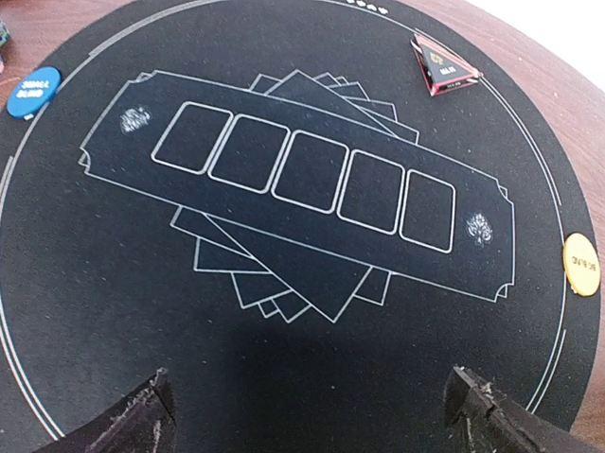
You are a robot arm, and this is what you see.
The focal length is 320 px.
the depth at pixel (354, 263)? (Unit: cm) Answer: 15.6 centimetres
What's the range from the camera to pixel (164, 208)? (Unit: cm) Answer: 15.3 centimetres
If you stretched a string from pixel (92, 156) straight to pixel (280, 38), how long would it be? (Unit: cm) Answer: 15.7 centimetres
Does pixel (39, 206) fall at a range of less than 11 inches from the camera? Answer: Yes
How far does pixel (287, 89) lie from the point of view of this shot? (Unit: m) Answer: 0.193 metres
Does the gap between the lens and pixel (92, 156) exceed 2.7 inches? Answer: Yes
